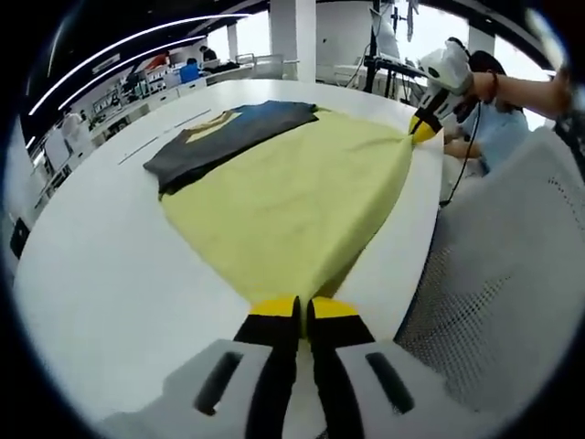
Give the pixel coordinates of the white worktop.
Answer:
(101, 265)

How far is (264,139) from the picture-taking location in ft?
0.922

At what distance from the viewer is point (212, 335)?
106 millimetres

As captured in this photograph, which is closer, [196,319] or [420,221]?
[196,319]

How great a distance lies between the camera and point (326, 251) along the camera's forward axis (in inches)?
5.82

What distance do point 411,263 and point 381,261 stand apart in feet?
0.096

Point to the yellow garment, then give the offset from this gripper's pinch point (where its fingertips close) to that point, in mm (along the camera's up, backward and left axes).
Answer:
(292, 196), offset (70, -69, 6)

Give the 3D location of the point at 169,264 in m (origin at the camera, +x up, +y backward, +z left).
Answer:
(-0.044, -0.142, 0.120)

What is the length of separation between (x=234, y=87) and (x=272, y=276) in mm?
884

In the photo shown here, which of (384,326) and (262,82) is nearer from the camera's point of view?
(384,326)

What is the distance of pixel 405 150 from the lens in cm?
25.6

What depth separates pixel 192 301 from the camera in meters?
0.122

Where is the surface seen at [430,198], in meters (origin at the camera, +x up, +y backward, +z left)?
(0.020, -0.195, -0.155)

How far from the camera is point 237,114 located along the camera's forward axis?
38.1cm

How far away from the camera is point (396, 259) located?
146 mm

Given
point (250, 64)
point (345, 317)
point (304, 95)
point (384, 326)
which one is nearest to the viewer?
point (345, 317)

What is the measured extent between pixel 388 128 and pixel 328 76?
527.6cm

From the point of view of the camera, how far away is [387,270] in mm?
140

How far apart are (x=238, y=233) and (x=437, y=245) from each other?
0.193 m
